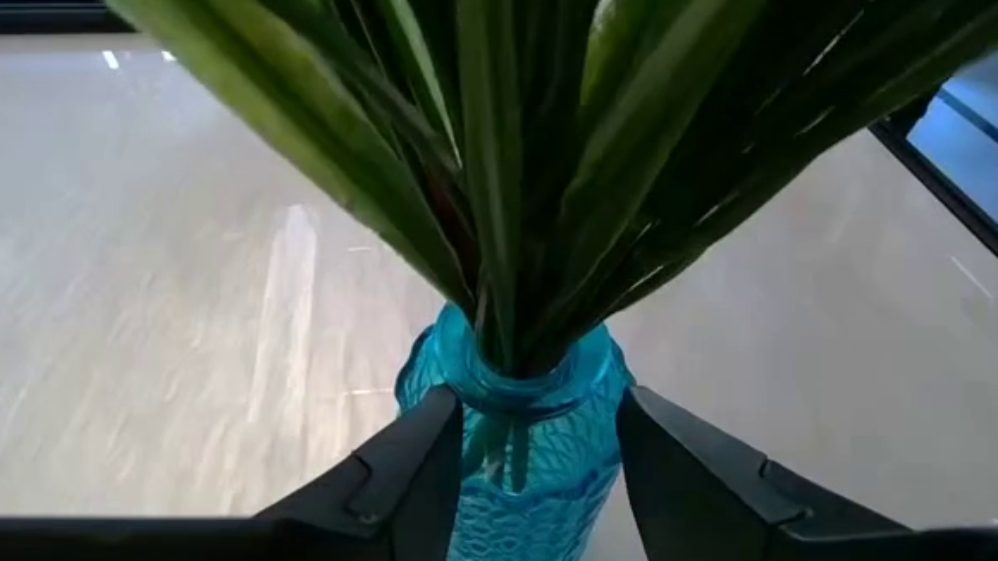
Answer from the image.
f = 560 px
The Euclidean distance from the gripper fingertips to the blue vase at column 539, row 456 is 0.010 m.
